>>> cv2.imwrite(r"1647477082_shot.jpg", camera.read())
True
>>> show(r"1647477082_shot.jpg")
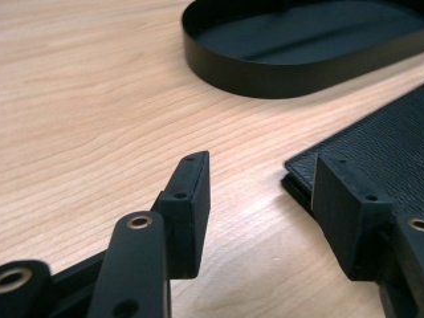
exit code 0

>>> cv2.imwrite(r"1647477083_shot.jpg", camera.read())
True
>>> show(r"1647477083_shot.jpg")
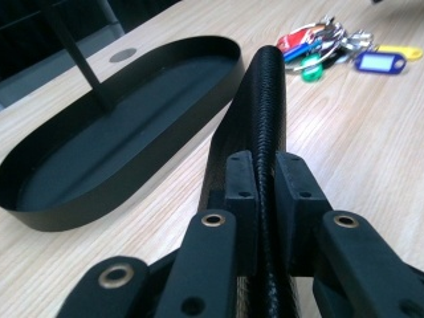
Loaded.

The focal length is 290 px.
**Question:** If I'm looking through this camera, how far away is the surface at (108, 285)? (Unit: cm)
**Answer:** about 5.5 cm

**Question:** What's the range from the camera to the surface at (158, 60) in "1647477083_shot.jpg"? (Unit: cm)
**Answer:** about 40.2 cm

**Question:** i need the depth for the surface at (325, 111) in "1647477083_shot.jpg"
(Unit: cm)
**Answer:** about 25.9 cm

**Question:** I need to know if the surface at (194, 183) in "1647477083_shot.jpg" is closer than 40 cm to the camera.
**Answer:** yes

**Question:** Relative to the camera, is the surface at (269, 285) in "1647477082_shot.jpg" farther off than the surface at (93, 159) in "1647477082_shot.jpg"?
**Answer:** no

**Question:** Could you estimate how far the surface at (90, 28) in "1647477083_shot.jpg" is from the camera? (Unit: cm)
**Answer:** about 167.1 cm

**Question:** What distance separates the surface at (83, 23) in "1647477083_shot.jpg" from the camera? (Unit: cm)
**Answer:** about 164.3 cm

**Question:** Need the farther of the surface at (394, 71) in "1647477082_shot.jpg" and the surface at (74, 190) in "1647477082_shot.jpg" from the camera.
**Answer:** the surface at (394, 71) in "1647477082_shot.jpg"

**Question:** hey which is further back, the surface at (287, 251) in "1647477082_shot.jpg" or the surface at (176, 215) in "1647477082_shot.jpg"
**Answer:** the surface at (287, 251) in "1647477082_shot.jpg"

